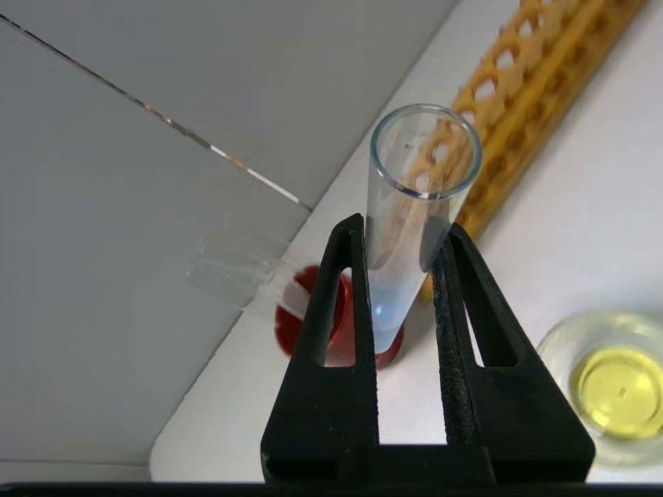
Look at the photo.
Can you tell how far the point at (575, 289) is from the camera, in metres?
0.316 metres
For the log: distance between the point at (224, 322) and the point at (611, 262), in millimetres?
439 millimetres
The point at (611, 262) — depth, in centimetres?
30.7 centimetres
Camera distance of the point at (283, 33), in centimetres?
44.3 centimetres
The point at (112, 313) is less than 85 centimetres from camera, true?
yes
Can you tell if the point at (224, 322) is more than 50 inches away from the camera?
no
